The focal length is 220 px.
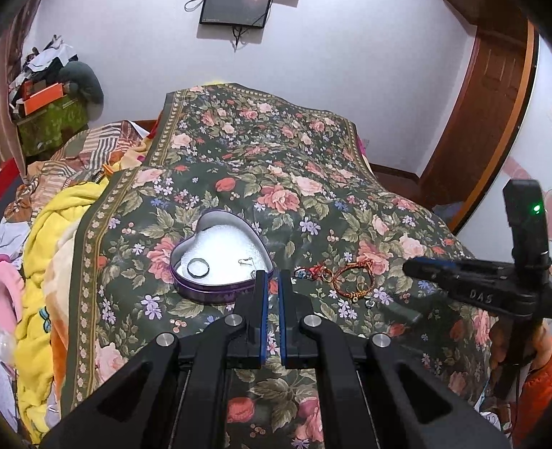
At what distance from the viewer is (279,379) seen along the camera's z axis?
0.153 metres

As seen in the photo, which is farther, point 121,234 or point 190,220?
point 190,220

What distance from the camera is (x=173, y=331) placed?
0.160 meters

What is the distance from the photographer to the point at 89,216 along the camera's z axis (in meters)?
0.223

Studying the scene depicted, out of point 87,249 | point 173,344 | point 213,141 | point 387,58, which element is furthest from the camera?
point 387,58

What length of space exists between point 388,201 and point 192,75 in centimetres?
138.7

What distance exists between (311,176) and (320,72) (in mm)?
1293

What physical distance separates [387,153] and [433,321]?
2012 millimetres

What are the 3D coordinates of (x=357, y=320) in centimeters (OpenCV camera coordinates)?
(9.0, 10.7, 21.7)

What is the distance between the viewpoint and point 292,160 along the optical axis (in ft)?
1.527

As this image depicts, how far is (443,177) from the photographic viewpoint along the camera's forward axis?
1587 mm

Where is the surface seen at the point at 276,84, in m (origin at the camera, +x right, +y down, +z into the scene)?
(0.008, -0.935, 1.275)

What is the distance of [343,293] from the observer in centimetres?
23.8

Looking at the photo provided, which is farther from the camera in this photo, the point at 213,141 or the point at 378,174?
the point at 378,174

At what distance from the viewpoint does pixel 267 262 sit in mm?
215

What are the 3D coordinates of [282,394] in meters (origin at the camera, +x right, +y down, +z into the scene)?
(0.006, 0.141, 0.143)

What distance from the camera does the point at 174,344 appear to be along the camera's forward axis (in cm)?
6.2

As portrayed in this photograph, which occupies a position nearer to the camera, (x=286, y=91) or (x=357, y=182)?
(x=357, y=182)

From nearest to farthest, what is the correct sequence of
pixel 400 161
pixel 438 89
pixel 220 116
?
pixel 220 116, pixel 438 89, pixel 400 161

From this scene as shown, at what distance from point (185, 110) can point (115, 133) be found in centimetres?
46.2

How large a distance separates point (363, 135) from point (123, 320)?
1.943m

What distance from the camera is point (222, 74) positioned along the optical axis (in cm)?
115.7

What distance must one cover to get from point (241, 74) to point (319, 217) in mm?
1337
